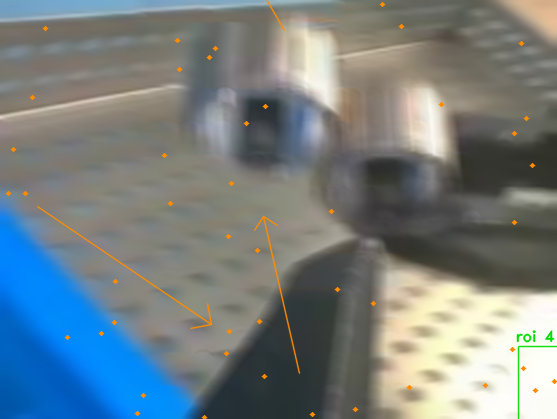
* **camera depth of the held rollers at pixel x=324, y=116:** 18.0 centimetres
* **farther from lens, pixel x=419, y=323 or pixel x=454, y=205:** Pixel x=419, y=323
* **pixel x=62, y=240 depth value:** 26.3 centimetres
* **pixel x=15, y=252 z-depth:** 17.9 centimetres
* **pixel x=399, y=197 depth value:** 19.7 centimetres
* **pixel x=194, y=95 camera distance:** 17.9 centimetres
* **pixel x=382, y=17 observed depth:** 46.7 centimetres
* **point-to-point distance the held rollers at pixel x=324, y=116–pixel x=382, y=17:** 30.5 centimetres
